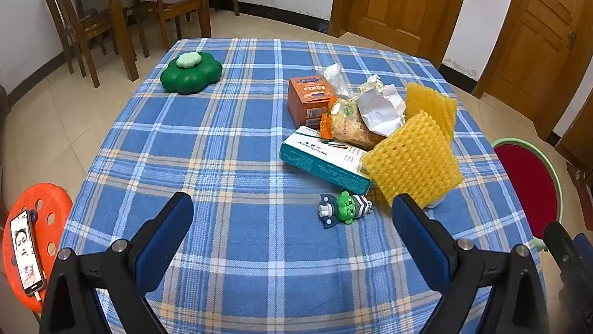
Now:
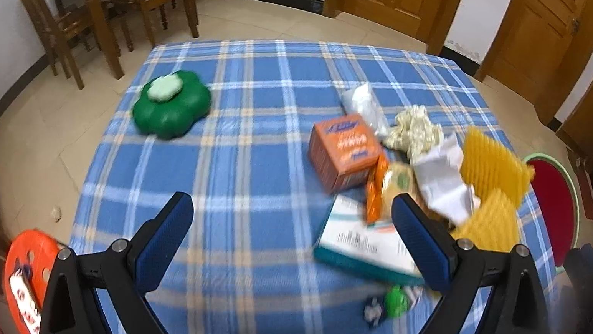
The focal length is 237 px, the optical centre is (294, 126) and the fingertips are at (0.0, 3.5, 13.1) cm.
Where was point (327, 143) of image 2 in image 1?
[296, 87]
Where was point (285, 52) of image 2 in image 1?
[280, 47]
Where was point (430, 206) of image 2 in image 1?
[370, 129]
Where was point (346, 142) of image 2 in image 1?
[310, 87]
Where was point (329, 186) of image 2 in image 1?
[298, 119]
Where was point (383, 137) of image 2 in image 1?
[344, 96]
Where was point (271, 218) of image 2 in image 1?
[255, 141]
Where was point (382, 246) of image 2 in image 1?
[331, 153]
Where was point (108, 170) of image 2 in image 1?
[136, 114]
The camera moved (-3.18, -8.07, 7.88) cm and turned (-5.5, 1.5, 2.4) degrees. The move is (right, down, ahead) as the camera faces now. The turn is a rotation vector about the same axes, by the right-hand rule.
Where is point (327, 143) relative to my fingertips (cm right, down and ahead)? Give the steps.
Same point in image 1: (296, 87)
Lens distortion: small
With the camera's turn undone = (296, 87) rotated by (5.5, -1.5, -2.4) degrees = (288, 63)
Disparity in y = 63 - 143 = -80 px
Pixels from centre = 63 - 126 = -63 px
Depth = (focal length · move down - pixels from centre · move ahead) / disparity = (237 · (-8.07) - (-63) · 7.88) / (-80) = (-1912.59 - (-496.44)) / (-80) = -1416.15 / (-80) = 17.7 cm
Right of the camera = (x - centre x) · depth / focal length = (327 - 294) · 17.7 / 237 = 2.5 cm
Down from the camera = (y - centre y) · depth / focal length = (143 - 126) · 17.7 / 237 = 1.3 cm
Offset = (right, down, depth) - fingertips = (2.5, 1.3, 17.7) - (0.0, 3.5, 13.1) = (2.5, -2.2, 4.6) cm
Would the fingertips close on that exact spot? no
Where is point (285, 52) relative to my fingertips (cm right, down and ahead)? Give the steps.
Same point in image 1: (280, 47)
Lens distortion: small
With the camera's turn undone = (280, 47) rotated by (5.5, -1.5, -2.4) degrees = (269, 21)
Disparity in y = 21 - 52 = -31 px
Pixels from centre = 21 - 126 = -105 px
Depth = (focal length · move down - pixels from centre · move ahead) / disparity = (237 · (-8.07) - (-105) · 7.88) / (-31) = (-1912.59 - (-827.4)) / (-31) = -1085.19 / (-31) = 35.0 cm
Right of the camera ≈ -1.3 cm
Down from the camera ≈ -11.4 cm
Offset = (right, down, depth) - fingertips = (-1.3, -11.4, 35.0) - (0.0, 3.5, 13.1) = (-1.3, -14.9, 21.9) cm
Would the fingertips close on that exact spot? no
